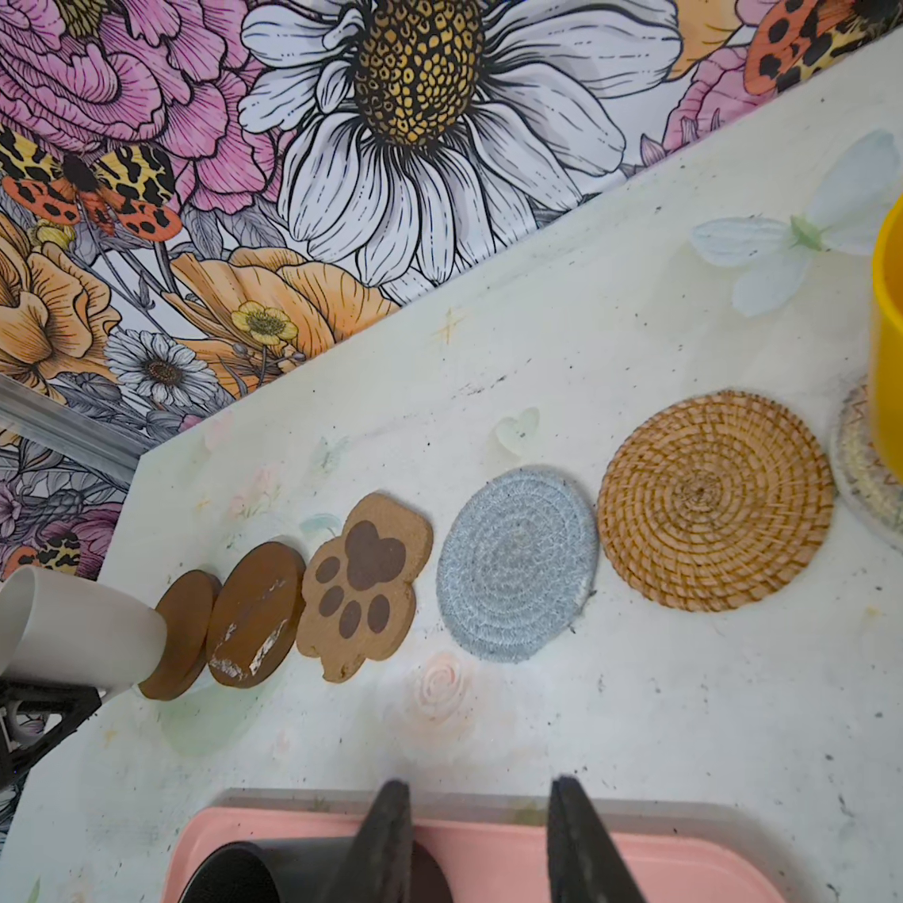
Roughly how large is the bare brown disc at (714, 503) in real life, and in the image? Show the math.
True span ≈ 10.4 cm
Edges: (663, 411), (766, 595)
Apparent span = √((766 - 663)² + (595 - 411)²) = 211 px
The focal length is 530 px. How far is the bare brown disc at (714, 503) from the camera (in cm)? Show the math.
Distance from the camera = focal length × true span / apparent span = 530 × 10.4 / 211 = 26.1 cm
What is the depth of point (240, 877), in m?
0.225
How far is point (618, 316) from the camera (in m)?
0.341
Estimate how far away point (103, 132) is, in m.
0.399
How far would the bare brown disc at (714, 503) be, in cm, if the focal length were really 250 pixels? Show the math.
Distance from the camera = focal length × true span / apparent span = 250 × 10.4 / 211 = 12.3 cm
